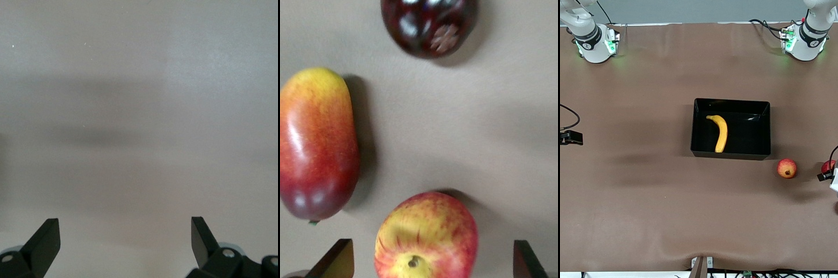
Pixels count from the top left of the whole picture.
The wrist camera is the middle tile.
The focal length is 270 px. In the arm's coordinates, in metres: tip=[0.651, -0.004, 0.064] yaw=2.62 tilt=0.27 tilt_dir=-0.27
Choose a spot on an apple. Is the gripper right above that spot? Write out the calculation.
Apple: at (425, 248)
Where the gripper would land: (434, 252)
Gap right in the picture ≈ -0.005 m
Gap up in the picture ≈ 0.001 m
Picture right, in the arm's axes = (cos(yaw), sin(yaw)) = (cos(2.62), sin(2.62)) = (-0.867, 0.498)
Picture up, in the arm's axes = (-sin(yaw), cos(yaw)) = (-0.498, -0.867)
Move = gap right × picture right + gap up × picture up = -0.005 × (-0.867, 0.498) + 0.001 × (-0.498, -0.867) = (0.004, -0.003) m
Goal = tip + move = (0.651, -0.004) + (0.004, -0.003) = (0.655, -0.007) m
Distance to move = √(0.004² + (-0.003)²) = 0.005 m
Lined up (within 0.02 m)? 0.005 < 0.02, so yes
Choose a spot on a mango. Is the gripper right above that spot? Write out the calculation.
Mango: at (314, 143)
Where the gripper would land: (434, 252)
Gap right in the picture ≈ -0.089 m
Gap up in the picture ≈ 0.065 m
Picture right, in the arm's axes = (cos(yaw), sin(yaw)) = (cos(2.62), sin(2.62)) = (-0.867, 0.498)
Picture up, in the arm's axes = (-sin(yaw), cos(yaw)) = (-0.498, -0.867)
Move = gap right × picture right + gap up × picture up = -0.089 × (-0.867, 0.498) + 0.065 × (-0.498, -0.867) = (0.045, -0.101) m
Goal = tip + move = (0.651, -0.004) + (0.045, -0.101) = (0.696, -0.105) m
Distance to move = √(0.045² + (-0.101)²) = 0.111 m
Lined up (within 0.02 m)? 0.111 ≥ 0.02, so no
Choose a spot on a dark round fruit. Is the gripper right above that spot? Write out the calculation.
Dark round fruit: at (428, 17)
Where the gripper would land: (434, 252)
Gap right in the picture ≈ -0.004 m
Gap up in the picture ≈ 0.139 m
Picture right, in the arm's axes = (cos(yaw), sin(yaw)) = (cos(2.62), sin(2.62)) = (-0.867, 0.498)
Picture up, in the arm's axes = (-sin(yaw), cos(yaw)) = (-0.498, -0.867)
Move = gap right × picture right + gap up × picture up = -0.004 × (-0.867, 0.498) + 0.139 × (-0.498, -0.867) = (-0.066, -0.123) m
Goal = tip + move = (0.651, -0.004) + (-0.066, -0.123) = (0.585, -0.127) m
Distance to move = √((-0.066)² + (-0.123)²) = 0.140 m
Lined up (within 0.02 m)? 0.140 ≥ 0.02, so no
